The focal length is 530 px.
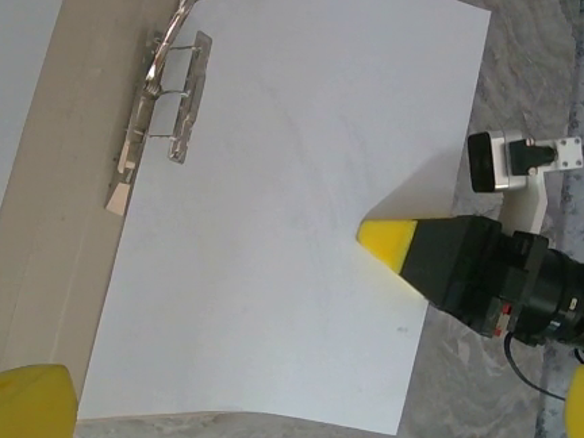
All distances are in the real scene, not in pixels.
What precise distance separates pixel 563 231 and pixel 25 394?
826 mm

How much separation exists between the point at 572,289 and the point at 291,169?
7.62 inches

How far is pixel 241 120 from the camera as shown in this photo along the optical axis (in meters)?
0.33

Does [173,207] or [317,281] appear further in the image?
[317,281]

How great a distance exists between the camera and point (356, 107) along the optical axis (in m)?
0.35

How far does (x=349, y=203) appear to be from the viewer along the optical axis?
351 mm

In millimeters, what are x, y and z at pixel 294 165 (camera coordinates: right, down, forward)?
(2, -35, 349)

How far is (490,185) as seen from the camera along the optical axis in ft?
1.14

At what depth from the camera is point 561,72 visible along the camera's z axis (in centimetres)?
69.4

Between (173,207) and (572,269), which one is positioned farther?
(572,269)

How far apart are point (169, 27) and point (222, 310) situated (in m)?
0.17

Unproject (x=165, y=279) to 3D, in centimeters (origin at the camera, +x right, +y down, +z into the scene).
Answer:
(-7.0, 3.3, 29.9)

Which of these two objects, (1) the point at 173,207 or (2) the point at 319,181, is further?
(2) the point at 319,181

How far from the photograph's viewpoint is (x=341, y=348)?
13.88 inches

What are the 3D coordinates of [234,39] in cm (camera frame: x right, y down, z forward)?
(-3.5, -10.8, 31.7)

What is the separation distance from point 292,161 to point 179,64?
0.321 ft

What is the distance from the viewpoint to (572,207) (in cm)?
77.1

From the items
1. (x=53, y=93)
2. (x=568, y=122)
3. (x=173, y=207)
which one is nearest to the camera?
(x=53, y=93)

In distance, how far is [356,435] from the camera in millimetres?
429

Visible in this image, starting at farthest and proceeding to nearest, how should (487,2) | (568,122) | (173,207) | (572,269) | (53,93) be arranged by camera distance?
(568,122) > (487,2) > (572,269) > (173,207) > (53,93)

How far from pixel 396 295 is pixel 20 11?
26.8 centimetres

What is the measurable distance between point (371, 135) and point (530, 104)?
1.236 feet

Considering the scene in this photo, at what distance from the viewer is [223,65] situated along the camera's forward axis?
314 mm
